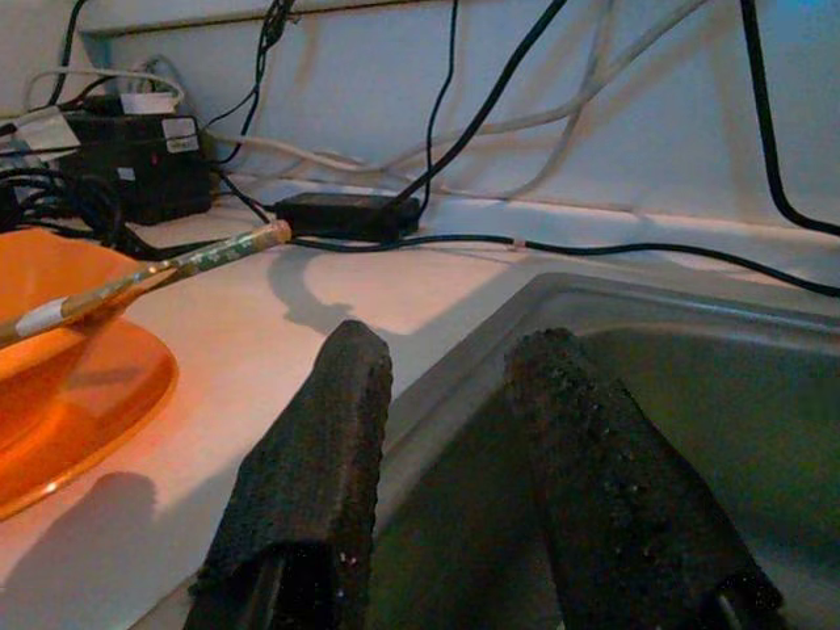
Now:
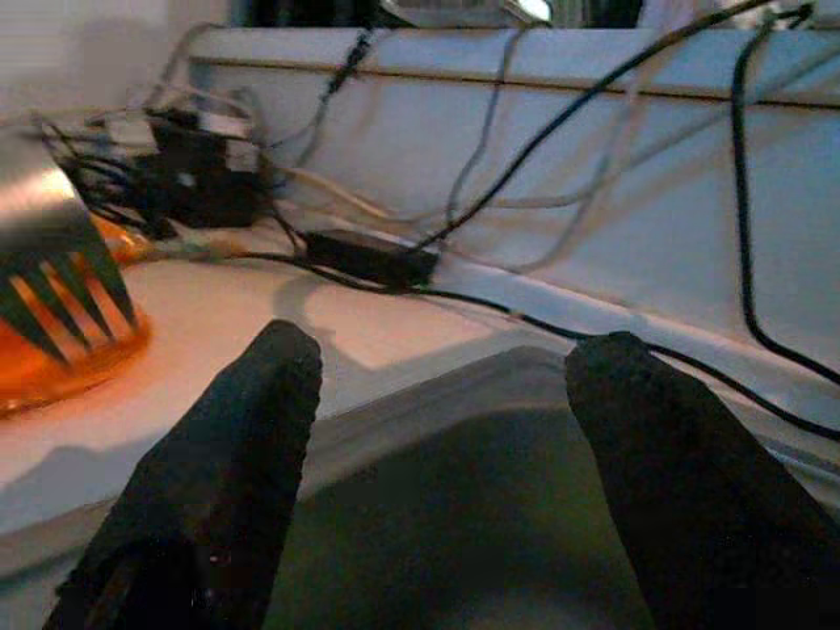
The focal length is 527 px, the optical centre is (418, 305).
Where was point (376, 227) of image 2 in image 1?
[345, 182]
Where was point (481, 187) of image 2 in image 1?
[456, 117]
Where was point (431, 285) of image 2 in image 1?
[423, 232]
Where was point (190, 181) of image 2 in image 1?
[131, 175]
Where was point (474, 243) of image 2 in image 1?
[457, 178]
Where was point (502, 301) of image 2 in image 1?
[502, 232]
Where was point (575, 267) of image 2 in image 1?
[571, 181]
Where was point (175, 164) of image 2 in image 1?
[108, 160]
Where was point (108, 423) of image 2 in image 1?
[168, 466]
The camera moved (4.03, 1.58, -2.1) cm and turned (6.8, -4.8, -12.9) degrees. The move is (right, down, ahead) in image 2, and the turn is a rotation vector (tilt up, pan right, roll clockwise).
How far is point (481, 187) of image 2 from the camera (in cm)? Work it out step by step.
In image 1: (456, 117)
Lens distortion: small
Corrected for the turn = (456, 117) rotated by (-6.8, 4.8, 12.9) degrees = (532, 200)
Parallax in x = 532 − 481 = 51 px
Pixels from centre = 532 − 418 = 114 px
Depth = (focal length × move right − pixels from centre × move ahead) / parallax = (527 × 4.03 − 114 × (-2.1)) / 51 = (2123.81 − (-239.4)) / 51 = 2363.21 / 51 = 46.3 cm
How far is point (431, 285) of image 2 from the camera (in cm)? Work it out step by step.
In image 1: (423, 232)
Lens distortion: small
Corrected for the turn = (423, 232) rotated by (-6.8, 4.8, 12.9) degrees = (476, 302)
Parallax in x = 476 − 431 = 45 px
Pixels from centre = 476 − 418 = 58 px
Depth = (focal length × move right − pixels from centre × move ahead) / parallax = (527 × 4.03 − 58 × (-2.1)) / 45 = (2123.81 − (-121.8)) / 45 = 2245.61 / 45 = 49.9 cm
